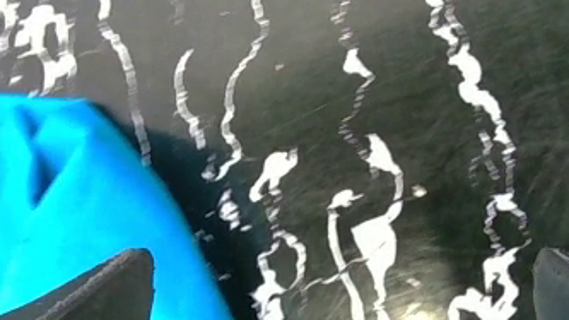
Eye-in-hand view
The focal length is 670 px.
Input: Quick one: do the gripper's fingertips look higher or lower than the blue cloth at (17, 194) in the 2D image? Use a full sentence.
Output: The gripper's fingertips are lower in the 2D image.
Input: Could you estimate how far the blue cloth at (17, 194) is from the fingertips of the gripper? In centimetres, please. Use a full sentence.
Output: The blue cloth at (17, 194) sits 18.2 cm from the gripper's fingertips.
